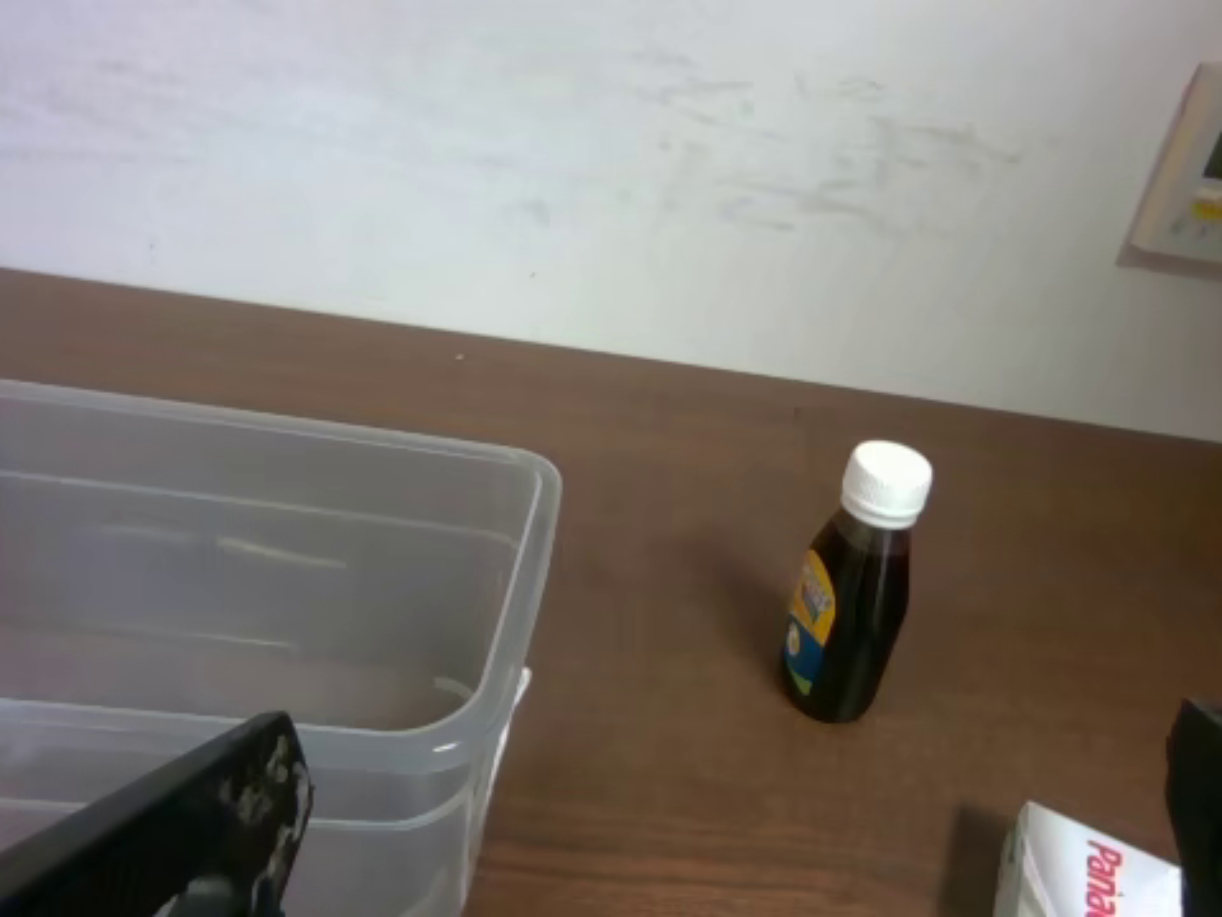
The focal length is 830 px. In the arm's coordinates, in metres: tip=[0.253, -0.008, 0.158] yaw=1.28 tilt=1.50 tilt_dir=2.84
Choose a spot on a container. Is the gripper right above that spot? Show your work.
Container: pixel (184, 564)
Spot straight below the gripper: below the picture
Gap right in the picture ≈ -0.171 m
Gap up in the picture ≈ 0.173 m
Picture right, in the arm's axes = (cos(yaw), sin(yaw)) = (cos(1.28), sin(1.28)) = (0.287, 0.958)
Picture up, in the arm's axes = (-sin(yaw), cos(yaw)) = (-0.958, 0.287)
Move = gap right * picture right + gap up * picture up = -0.171 * (0.287, 0.958) + 0.173 * (-0.958, 0.287) = (-0.215, -0.114) m
New position = tip + move = (0.253, -0.008) + (-0.215, -0.114) = (0.038, -0.122) m
Length of the move = sqrt((-0.215)^2 + (-0.114)^2) = 0.243 m
Lined up (within 0.02 m)? 0.243 >= 0.02, so no
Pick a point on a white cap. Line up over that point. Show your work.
White cap: pixel (892, 472)
Spot straight below the gripper: below the picture
Gap right in the picture ≈ 0.076 m
Gap up in the picture ≈ 0.189 m
Picture right, in the arm's axes = (cos(yaw), sin(yaw)) = (cos(1.28), sin(1.28)) = (0.287, 0.958)
Picture up, in the arm's axes = (-sin(yaw), cos(yaw)) = (-0.958, 0.287)
Move = gap right * picture right + gap up * picture up = 0.076 * (0.287, 0.958) + 0.189 * (-0.958, 0.287) = (-0.159, 0.127) m
New position = tip + move = (0.253, -0.008) + (-0.159, 0.127) = (0.094, 0.119) m
Length of the move = sqrt((-0.159)^2 + 0.127^2) = 0.203 m
Lined up to begin with (within 0.02 m)? 0.203 >= 0.02, so no
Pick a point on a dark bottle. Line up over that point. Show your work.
Dark bottle: pixel (851, 589)
Spot straight below the gripper: below the picture
Gap right in the picture ≈ 0.071 m
Gap up in the picture ≈ 0.180 m
Picture right, in the arm's axes = (cos(yaw), sin(yaw)) = (cos(1.28), sin(1.28)) = (0.287, 0.958)
Picture up, in the arm's axes = (-sin(yaw), cos(yaw)) = (-0.958, 0.287)
Move = gap right * picture right + gap up * picture up = 0.071 * (0.287, 0.958) + 0.180 * (-0.958, 0.287) = (-0.152, 0.120) m
New position = tip + move = (0.253, -0.008) + (-0.152, 0.120) = (0.101, 0.112) m
Length of the move = sqrt((-0.152)^2 + 0.120^2) = 0.194 m
Lined up to begin with (within 0.02 m)? 0.194 >= 0.02, so no
